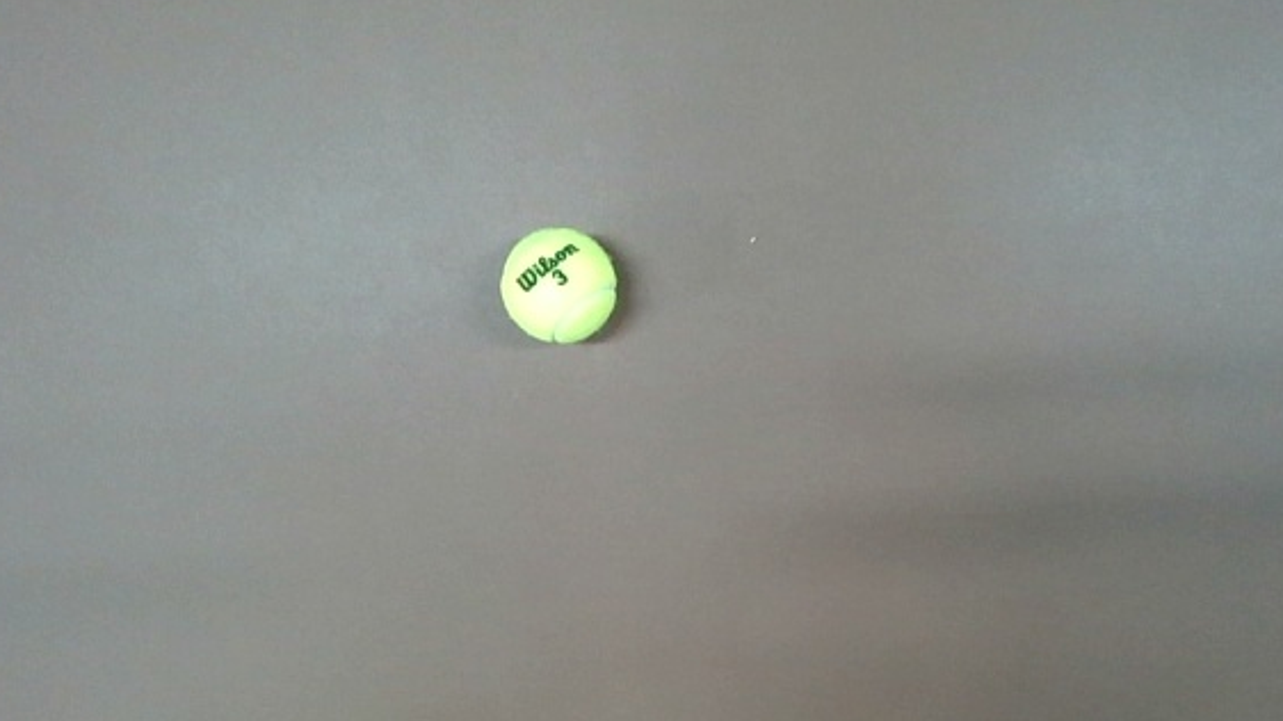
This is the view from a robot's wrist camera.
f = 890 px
Input: The ball near (562,288): how wide? In centimeters, please. No need to be exact. Don't use digits.
Output: seven centimetres
Input: Where along the depth axis is the ball near (562,288), counting from the camera? In centimeters, please. No need to be exact. Don't use digits.
Output: fifty-two centimetres
